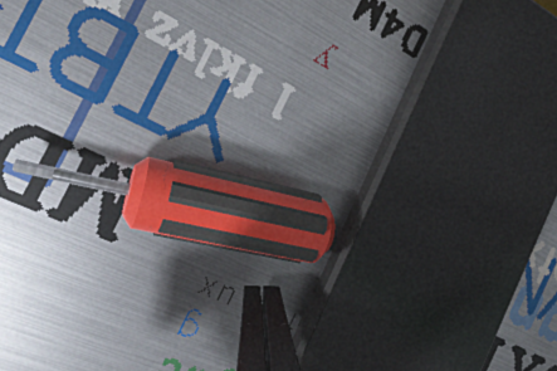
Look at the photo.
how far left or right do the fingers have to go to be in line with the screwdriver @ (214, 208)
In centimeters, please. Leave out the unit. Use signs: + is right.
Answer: -1.4
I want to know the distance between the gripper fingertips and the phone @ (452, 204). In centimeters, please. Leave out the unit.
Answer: 7.5
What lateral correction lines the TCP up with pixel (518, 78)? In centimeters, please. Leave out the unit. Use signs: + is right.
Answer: +9.4
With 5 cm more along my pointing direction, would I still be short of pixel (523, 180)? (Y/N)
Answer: N
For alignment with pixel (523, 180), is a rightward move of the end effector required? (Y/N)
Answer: Y
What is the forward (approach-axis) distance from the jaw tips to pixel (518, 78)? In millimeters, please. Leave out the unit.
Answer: 48
